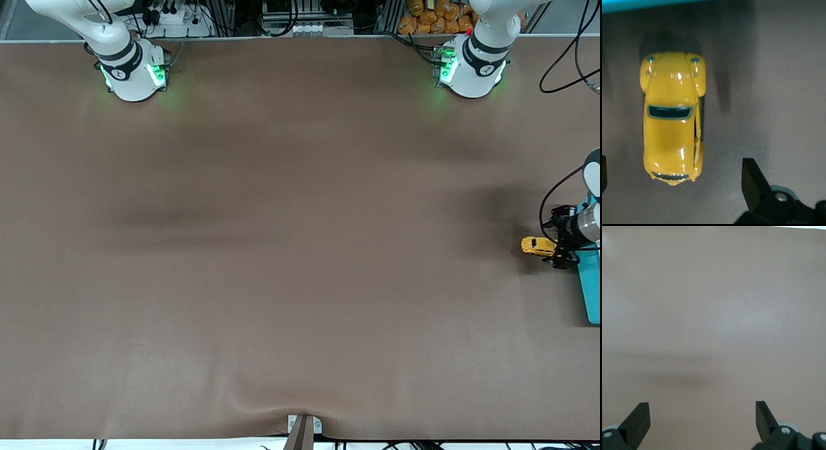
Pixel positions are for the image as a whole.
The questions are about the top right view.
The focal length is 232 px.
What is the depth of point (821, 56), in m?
0.173
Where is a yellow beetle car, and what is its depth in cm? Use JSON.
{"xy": [671, 117], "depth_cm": 16.1}
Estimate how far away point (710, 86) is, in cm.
18.5
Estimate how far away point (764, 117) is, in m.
0.187
